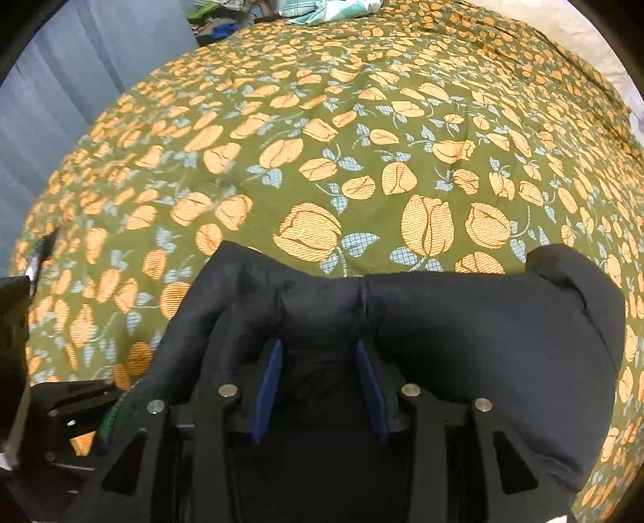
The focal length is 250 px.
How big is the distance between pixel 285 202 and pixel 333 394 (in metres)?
0.142

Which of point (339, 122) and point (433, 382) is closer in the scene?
point (433, 382)

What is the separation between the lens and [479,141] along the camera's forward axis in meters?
0.203

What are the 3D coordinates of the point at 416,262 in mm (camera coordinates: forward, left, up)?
(159, -68, 11)

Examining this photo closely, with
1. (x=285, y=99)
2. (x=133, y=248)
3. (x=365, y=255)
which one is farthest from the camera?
(x=285, y=99)

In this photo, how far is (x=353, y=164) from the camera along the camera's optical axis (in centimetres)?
19.5

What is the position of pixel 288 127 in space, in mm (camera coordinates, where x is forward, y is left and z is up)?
(225, 28, 157)

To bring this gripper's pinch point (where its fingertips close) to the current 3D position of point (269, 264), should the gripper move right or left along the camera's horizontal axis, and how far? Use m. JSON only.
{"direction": "left", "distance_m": 0.025}

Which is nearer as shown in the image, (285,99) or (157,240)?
(157,240)

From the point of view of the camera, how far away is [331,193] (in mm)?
185

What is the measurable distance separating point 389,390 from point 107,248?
283 millimetres

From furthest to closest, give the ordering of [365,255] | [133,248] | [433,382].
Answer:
[133,248], [365,255], [433,382]

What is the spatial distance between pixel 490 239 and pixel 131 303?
298 millimetres

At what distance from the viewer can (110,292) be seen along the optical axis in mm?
176

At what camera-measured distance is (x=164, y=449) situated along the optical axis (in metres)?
0.047

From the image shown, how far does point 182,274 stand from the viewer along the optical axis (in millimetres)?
175

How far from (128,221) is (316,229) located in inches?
7.96

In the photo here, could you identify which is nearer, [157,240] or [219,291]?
[219,291]

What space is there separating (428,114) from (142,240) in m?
0.337

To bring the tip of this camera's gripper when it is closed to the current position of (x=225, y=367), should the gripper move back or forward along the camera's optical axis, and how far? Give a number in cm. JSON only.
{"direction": "back", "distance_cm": 2.8}

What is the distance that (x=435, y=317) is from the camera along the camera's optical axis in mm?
102

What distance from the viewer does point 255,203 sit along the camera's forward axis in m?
0.191

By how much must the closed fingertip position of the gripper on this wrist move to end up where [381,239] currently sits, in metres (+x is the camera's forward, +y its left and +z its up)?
(0.039, -0.045, 0.064)

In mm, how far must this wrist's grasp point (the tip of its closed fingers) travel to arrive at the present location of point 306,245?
73

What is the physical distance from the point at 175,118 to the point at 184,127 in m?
0.059

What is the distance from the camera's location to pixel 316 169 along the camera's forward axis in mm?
195

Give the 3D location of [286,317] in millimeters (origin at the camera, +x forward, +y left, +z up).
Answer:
(112, 13, -18)
